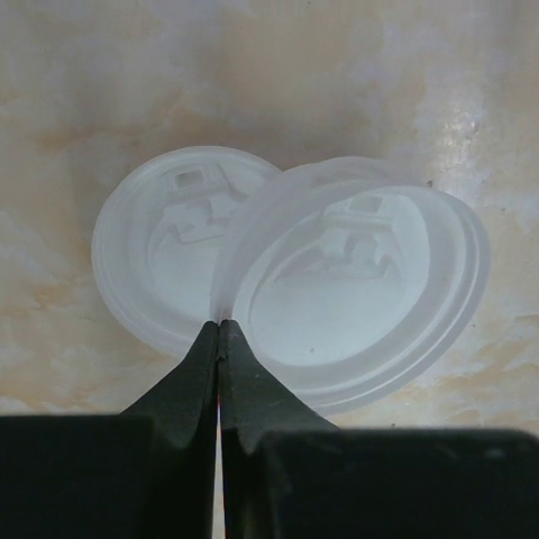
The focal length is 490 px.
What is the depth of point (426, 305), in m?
0.175
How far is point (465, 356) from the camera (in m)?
0.230
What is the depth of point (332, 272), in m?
0.165
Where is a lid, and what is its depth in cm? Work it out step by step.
Position in the image: (353, 268)
Opposite edges: (263, 189), (439, 354)
Apparent size = sqrt((439 - 263)^2 + (354 - 189)^2) = 241 px
True size: about 8.9 cm
Distance from the camera = focal length * true size / apparent size = 490 * 8.9 / 241 = 18.1 cm
